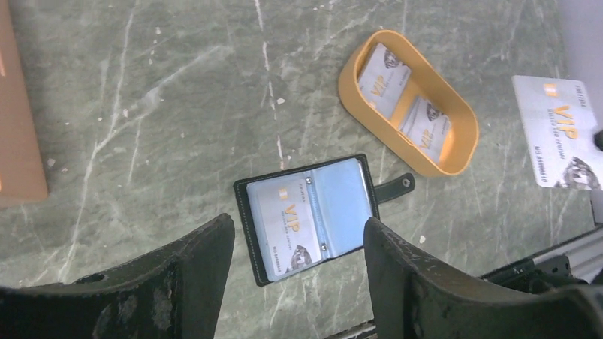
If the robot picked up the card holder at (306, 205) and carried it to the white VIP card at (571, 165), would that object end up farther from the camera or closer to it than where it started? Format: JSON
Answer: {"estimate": "closer"}
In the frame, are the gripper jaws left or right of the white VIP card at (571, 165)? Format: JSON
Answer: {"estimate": "left"}
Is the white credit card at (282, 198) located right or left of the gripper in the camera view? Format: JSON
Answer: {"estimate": "left"}
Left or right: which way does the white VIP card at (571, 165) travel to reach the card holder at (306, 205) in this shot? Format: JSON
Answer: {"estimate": "left"}
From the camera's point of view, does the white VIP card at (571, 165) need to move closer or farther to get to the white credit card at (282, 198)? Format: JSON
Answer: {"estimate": "farther"}
